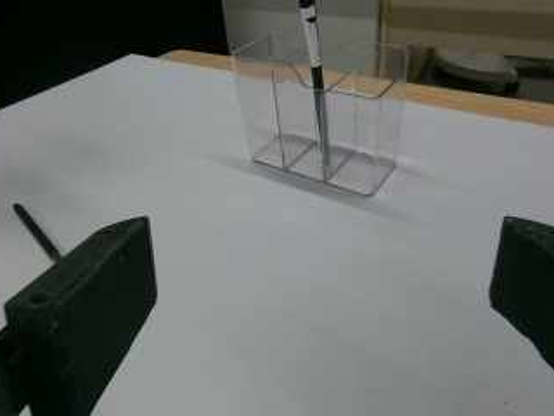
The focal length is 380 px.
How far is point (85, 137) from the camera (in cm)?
43.5
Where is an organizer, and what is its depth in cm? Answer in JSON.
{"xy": [329, 122], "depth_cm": 27.9}
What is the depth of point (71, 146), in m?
0.42
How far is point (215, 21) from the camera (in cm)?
166.2
